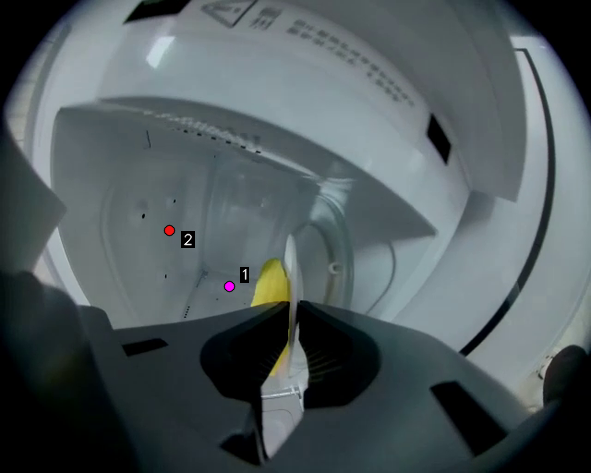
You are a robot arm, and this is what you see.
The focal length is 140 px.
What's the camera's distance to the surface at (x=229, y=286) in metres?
0.335

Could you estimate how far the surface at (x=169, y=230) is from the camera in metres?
0.191

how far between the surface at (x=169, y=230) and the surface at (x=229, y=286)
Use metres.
0.207

